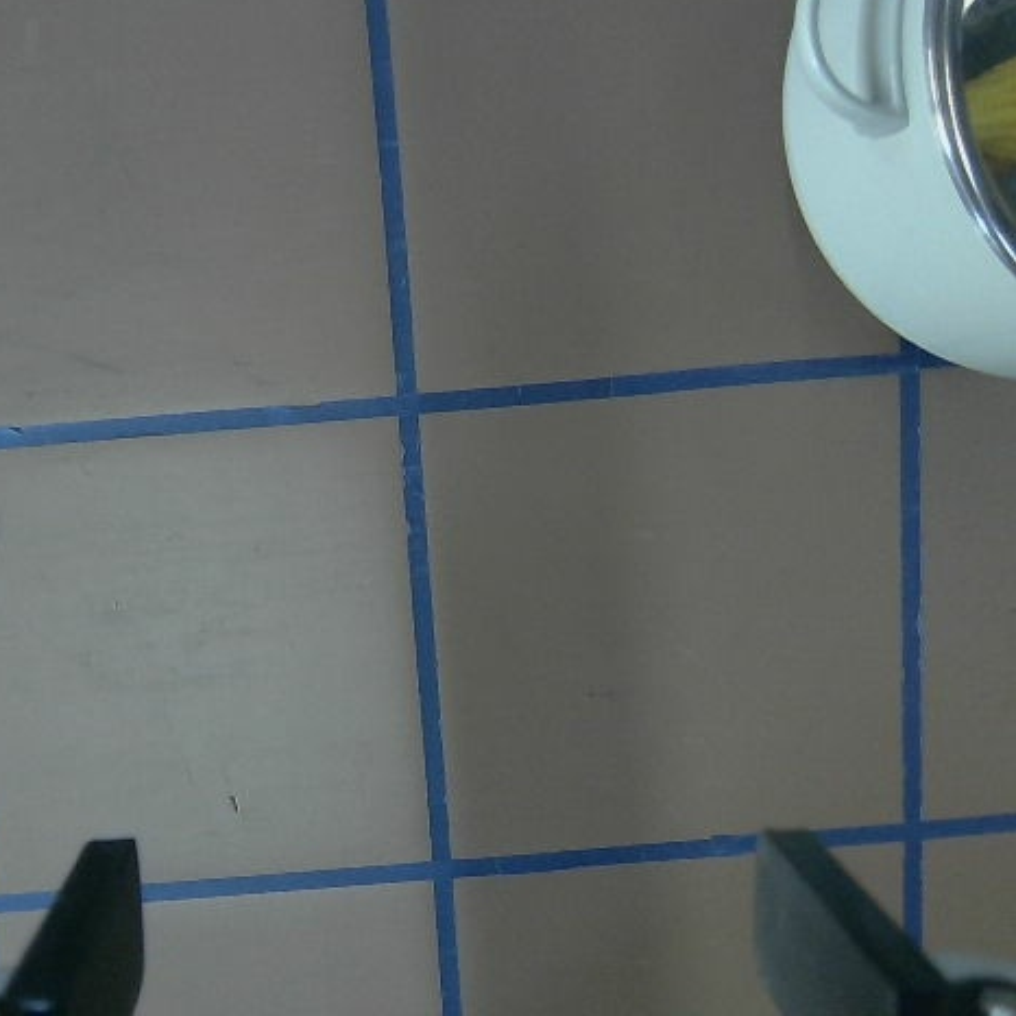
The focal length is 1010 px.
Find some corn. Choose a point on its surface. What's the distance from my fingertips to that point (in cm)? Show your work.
Where the fingertips would meet: pixel (439, 858), depth ≈ 16.0 cm
Corn: pixel (1012, 99), depth ≈ 38.8 cm
Ahead = object depth − fingertip depth = 38.8 − 16.0 = 22.8 cm
Right of the fingertips ≈ 23.9 cm
Down from the fingertips ≈ -21.0 cm
Distance = √(ahead² + right² + down²) = √(22.8² + 23.9² + (-21.0)²) = 39.1 cm
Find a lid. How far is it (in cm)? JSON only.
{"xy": [988, 14], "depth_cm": 42.2}
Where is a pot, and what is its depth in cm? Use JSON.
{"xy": [934, 230], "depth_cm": 36.6}
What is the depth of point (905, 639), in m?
0.498
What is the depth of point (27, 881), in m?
0.518
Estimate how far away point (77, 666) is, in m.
0.502
